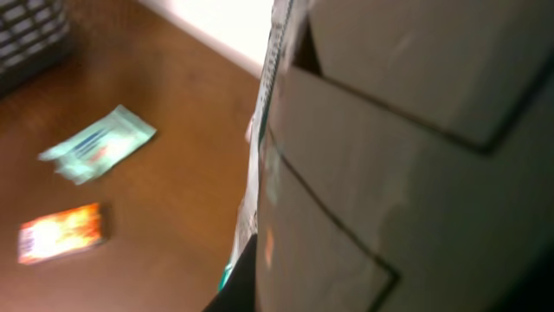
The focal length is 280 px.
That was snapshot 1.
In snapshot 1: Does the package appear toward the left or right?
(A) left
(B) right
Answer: (A) left
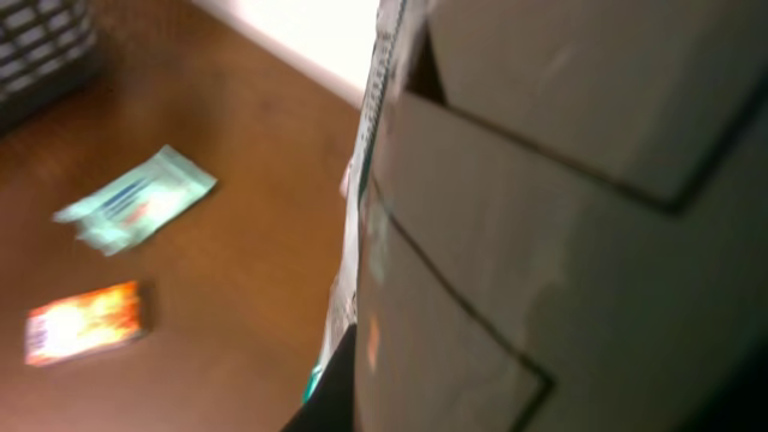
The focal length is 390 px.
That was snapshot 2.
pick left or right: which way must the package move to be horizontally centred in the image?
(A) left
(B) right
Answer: (B) right
